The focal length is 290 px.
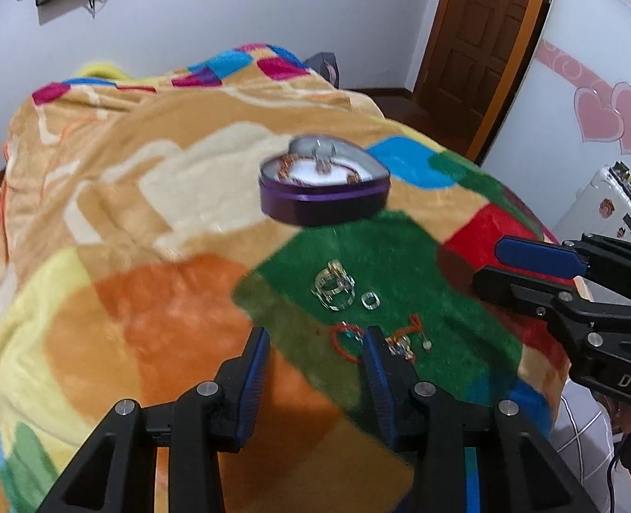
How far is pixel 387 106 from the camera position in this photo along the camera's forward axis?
180.7 cm

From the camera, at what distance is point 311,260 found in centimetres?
19.4

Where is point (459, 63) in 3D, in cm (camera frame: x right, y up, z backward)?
(96.3, 130.7, -142.7)

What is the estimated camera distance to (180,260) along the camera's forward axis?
0.176 m

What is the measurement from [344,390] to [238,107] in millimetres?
323

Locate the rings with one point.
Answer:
(334, 285)

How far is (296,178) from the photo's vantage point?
0.220 meters

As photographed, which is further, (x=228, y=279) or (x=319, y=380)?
(x=228, y=279)

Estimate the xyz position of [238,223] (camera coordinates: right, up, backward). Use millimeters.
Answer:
(-57, 25, -209)

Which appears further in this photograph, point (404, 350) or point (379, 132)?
point (379, 132)

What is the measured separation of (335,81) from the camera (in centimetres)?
128.2

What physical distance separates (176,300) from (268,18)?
153.7 centimetres

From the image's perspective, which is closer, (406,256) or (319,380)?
(319,380)

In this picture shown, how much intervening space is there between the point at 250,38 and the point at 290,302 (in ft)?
4.936

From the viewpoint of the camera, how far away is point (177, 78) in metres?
0.577

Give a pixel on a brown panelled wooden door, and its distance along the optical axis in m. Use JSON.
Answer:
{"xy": [479, 43], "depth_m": 1.204}

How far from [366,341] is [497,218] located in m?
0.208

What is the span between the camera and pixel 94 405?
84mm

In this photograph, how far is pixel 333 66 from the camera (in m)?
1.231

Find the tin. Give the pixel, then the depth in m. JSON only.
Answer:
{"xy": [323, 196], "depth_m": 0.199}
